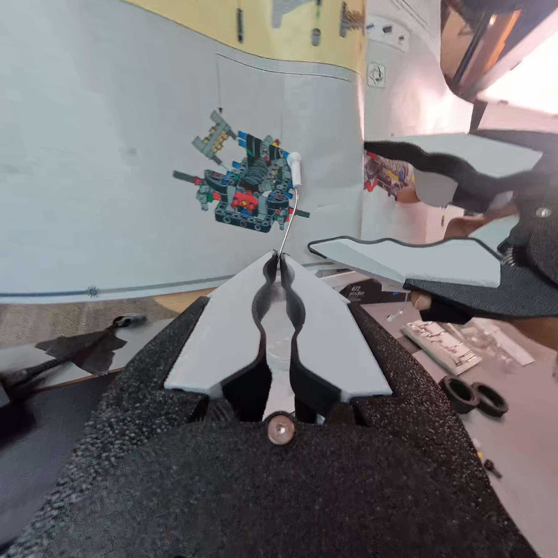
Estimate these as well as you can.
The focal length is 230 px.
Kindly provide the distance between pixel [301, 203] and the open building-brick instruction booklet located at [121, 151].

Around 0.108 metres

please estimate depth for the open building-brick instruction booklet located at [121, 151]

Around 0.119 metres

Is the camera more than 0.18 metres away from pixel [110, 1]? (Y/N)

N

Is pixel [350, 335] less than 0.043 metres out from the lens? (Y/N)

N

